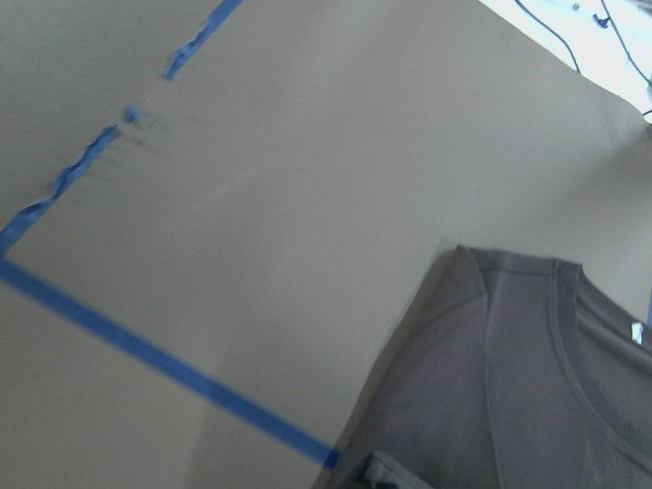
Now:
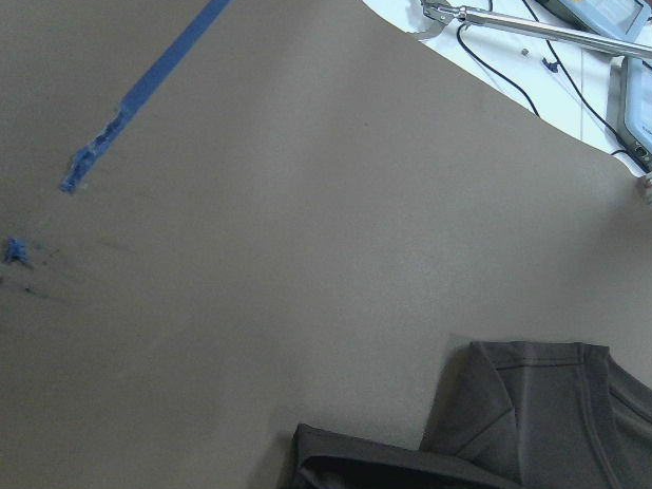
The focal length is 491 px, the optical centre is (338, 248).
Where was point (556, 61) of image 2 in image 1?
[607, 17]
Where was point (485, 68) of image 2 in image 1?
[531, 18]
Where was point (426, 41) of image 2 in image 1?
out of view
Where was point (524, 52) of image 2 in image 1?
[575, 7]
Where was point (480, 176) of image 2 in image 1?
[495, 105]
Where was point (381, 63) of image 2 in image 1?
[420, 2]
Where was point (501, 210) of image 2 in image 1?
[509, 134]
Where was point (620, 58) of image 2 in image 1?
out of view
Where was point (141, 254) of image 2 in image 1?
[216, 128]
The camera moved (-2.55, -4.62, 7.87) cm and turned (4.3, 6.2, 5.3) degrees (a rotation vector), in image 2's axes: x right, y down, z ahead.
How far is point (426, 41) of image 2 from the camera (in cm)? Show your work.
Match in image 1: out of view, so can't triangulate
Depth ~ 59.1 cm
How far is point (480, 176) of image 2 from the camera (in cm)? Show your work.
Match in image 1: (495, 105)
Lens distortion: small
With the camera's turn undone = (495, 105) rotated by (-4.3, -6.2, -5.3) degrees = (424, 137)
Shift in x = 424 - 480 = -56 px
Pixels from centre = 424 - 338 = 86 px
Depth = (focal length * move right - pixels from centre * move ahead) / shift = (491 * (-2.55) - 86 * 7.87) / (-56) = (-1252.05 - 676.82) / (-56) = -1928.87 / (-56) = 34.4 cm
